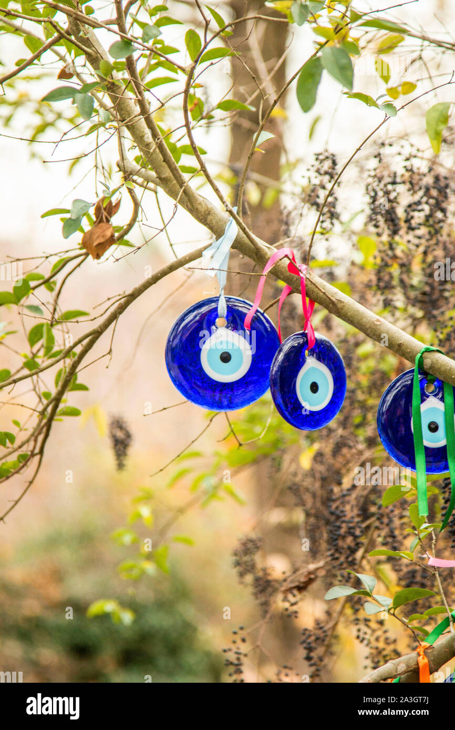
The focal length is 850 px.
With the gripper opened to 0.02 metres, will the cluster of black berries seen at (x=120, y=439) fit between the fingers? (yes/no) No
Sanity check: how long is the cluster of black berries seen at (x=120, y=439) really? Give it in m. Approx. 0.074 metres
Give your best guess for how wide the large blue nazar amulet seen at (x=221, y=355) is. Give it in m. Approx. 0.099 metres
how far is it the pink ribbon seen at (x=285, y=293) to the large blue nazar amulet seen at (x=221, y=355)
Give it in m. Approx. 0.078 metres
